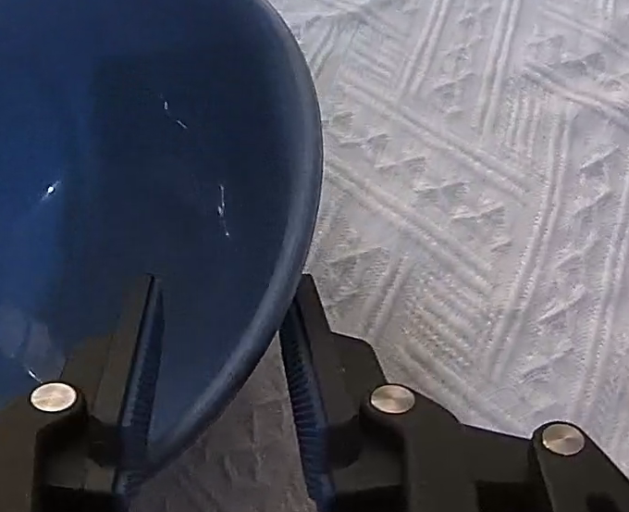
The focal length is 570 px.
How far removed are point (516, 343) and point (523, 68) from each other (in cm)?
10.2

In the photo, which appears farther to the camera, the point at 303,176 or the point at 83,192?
the point at 83,192

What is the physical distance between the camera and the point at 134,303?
3.98 inches

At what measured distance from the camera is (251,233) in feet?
0.526

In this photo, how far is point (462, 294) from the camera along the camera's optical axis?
17.6 centimetres

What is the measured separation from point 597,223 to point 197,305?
0.422 ft

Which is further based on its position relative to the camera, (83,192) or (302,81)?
(83,192)

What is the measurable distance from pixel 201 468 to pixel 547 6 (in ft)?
0.703

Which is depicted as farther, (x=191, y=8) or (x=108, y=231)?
(x=108, y=231)

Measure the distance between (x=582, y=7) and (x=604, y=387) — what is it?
148 millimetres

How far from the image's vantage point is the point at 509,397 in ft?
0.527

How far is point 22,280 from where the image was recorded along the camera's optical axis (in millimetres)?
179

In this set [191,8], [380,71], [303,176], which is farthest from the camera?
[380,71]

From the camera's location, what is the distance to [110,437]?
75 mm

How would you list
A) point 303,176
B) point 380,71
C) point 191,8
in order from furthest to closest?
point 380,71 → point 191,8 → point 303,176

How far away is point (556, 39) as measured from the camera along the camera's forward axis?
0.200 meters

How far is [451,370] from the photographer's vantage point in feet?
0.549

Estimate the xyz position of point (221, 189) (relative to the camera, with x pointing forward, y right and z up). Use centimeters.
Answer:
(16.9, -2.8, 2.0)

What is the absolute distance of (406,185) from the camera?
19.3 cm

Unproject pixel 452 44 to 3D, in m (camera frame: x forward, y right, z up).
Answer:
(0.210, 0.057, 0.080)

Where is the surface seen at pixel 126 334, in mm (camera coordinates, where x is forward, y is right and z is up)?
(94, -32, -14)

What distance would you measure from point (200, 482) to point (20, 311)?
0.270ft

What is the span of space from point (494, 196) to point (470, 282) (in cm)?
3.1
